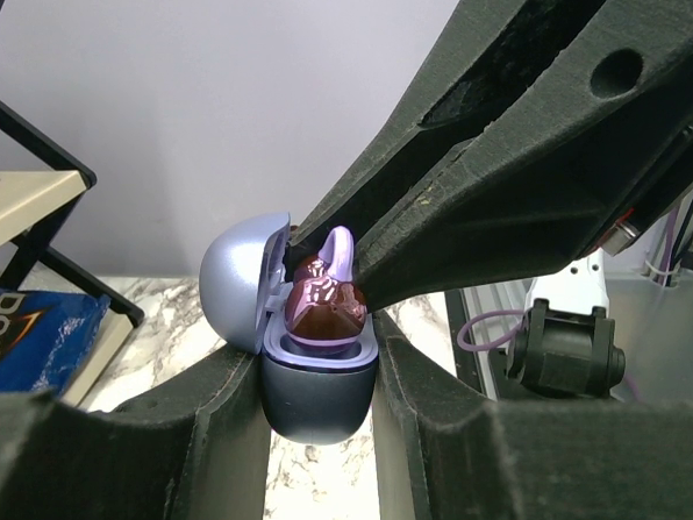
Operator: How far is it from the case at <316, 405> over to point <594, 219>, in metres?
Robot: About 0.084 metres.
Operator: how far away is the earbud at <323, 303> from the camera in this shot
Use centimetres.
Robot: About 9.5 centimetres.
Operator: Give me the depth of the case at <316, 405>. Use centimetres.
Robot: About 9.6 centimetres.
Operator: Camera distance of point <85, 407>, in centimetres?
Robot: About 51.0 centimetres.
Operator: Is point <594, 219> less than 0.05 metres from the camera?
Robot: No.
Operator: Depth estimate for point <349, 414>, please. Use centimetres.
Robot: About 10.0 centimetres.
